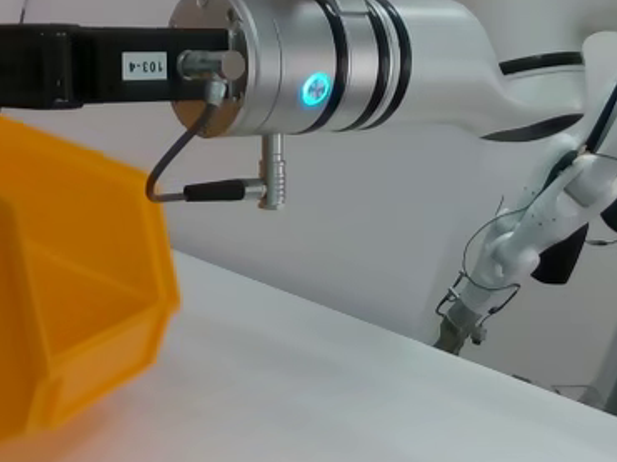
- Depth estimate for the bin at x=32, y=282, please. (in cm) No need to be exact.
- 40 centimeters.
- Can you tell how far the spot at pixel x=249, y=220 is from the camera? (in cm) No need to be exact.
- 87 centimeters.
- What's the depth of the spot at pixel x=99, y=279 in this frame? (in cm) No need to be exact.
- 53 centimeters.
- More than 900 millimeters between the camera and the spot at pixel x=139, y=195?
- No.
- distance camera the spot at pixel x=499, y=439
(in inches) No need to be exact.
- 26 inches.
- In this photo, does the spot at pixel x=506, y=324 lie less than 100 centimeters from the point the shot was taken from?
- No.
